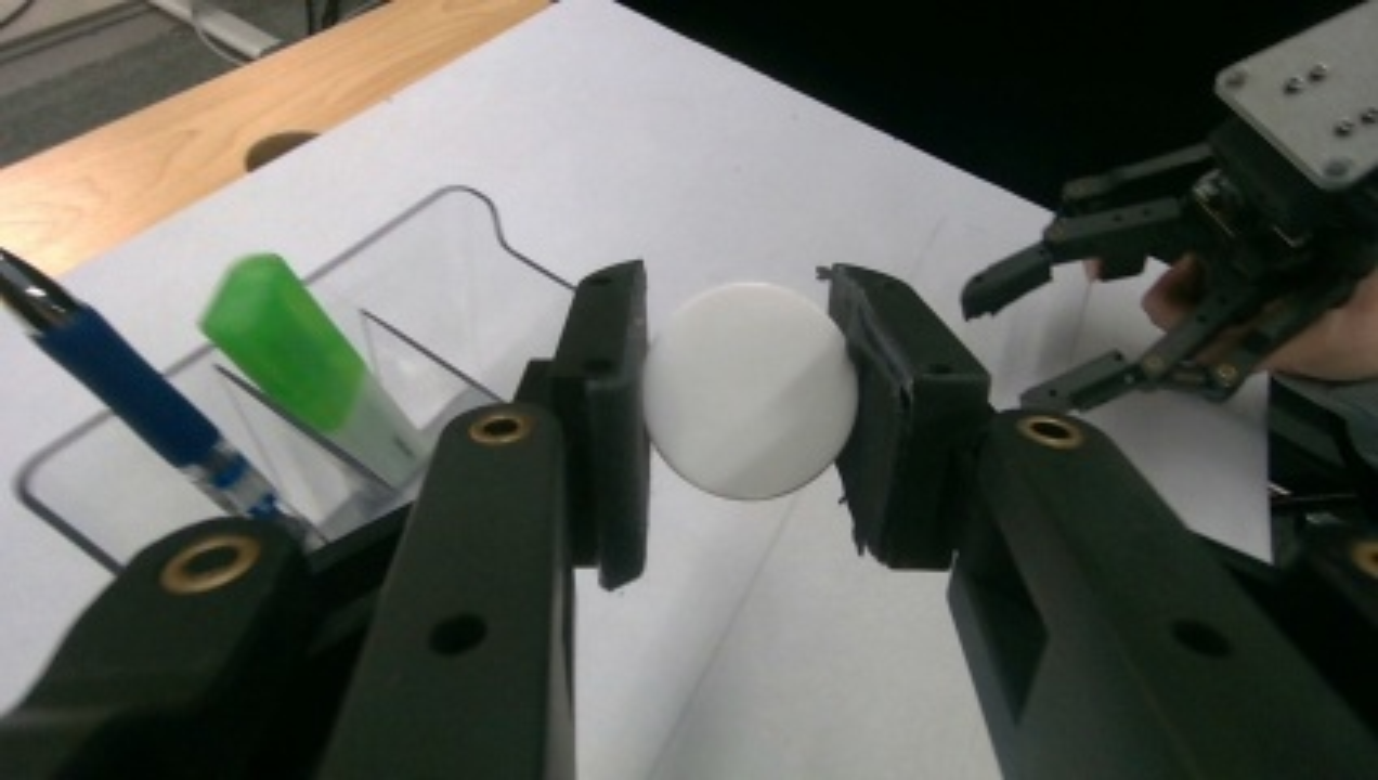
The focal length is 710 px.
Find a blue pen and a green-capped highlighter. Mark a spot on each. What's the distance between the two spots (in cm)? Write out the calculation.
Blue pen: at (73, 333), depth ≈ 12.5 cm
Green-capped highlighter: at (264, 320), depth ≈ 14.7 cm
Gap across the image ≈ 2.2 cm
Depth gap = 14.7 - 12.5 = 2.2 cm
Total distance = √(gap across the image² + depth gap²) = √(2.2² + 2.2²) = 3.1 cm
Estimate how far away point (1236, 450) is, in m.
0.35
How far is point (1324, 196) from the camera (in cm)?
23.2
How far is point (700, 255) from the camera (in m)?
0.36
